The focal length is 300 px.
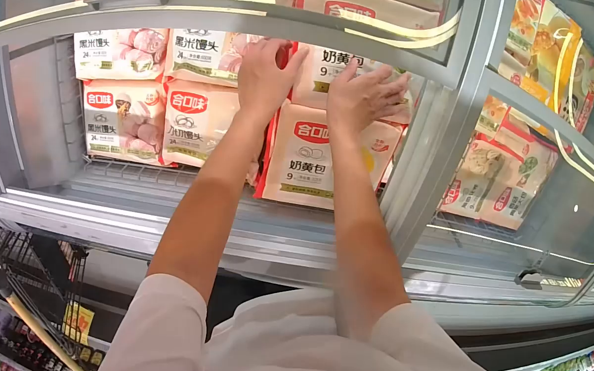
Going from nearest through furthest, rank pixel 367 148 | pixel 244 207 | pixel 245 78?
pixel 245 78, pixel 367 148, pixel 244 207

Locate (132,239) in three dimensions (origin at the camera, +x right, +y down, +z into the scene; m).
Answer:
(-0.253, 0.080, 0.414)

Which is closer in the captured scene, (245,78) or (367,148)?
(245,78)

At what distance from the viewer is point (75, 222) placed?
384 mm

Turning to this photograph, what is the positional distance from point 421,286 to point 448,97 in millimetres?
316

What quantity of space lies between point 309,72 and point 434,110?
0.222 meters

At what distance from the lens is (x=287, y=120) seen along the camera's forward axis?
1.643 feet

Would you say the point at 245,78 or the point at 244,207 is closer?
the point at 245,78

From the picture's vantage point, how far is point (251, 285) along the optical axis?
689 millimetres

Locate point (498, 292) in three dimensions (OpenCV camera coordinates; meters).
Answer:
(0.443, 0.211, 0.516)

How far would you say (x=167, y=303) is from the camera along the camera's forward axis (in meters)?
0.225

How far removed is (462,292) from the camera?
19.29 inches

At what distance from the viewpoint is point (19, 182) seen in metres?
0.393

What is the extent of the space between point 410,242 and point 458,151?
147 mm

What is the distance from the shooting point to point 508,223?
786 millimetres

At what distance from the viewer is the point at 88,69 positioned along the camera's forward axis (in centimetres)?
49.6

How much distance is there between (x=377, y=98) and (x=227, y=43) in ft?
0.887

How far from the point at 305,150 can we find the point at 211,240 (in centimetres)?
28.8

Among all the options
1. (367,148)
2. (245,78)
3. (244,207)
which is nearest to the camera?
(245,78)

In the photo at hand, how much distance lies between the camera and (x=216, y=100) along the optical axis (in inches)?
21.22

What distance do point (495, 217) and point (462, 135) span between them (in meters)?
0.628

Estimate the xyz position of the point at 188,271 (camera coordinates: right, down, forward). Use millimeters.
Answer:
(-105, 83, 274)
